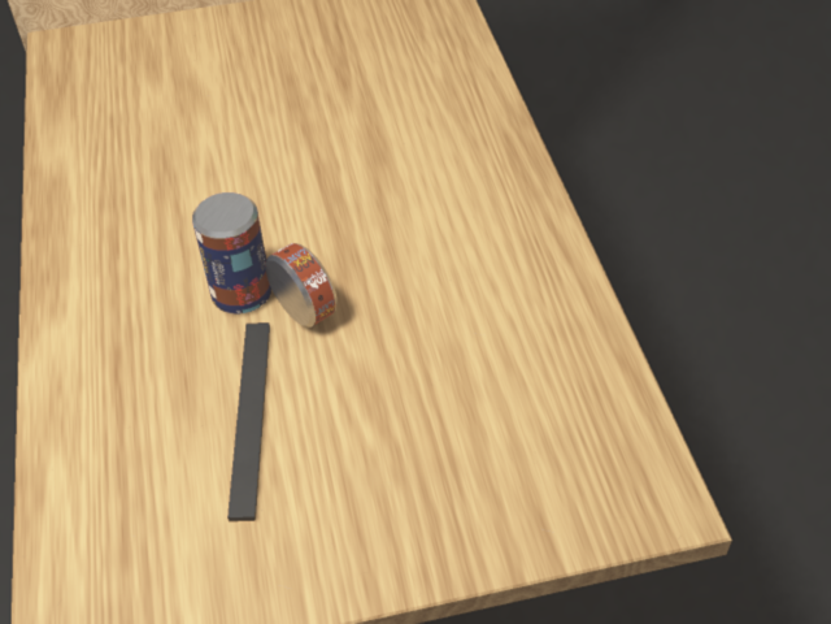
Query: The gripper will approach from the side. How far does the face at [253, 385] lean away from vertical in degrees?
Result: 90
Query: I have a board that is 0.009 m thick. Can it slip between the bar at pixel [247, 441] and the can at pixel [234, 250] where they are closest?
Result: Yes
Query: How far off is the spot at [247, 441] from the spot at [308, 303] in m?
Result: 0.151
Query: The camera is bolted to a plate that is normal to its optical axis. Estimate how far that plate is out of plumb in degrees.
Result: 49
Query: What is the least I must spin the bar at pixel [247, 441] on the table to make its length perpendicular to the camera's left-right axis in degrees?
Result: 0
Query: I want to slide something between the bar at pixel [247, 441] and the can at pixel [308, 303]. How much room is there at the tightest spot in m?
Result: 0.023
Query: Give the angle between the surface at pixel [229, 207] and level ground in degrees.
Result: 0
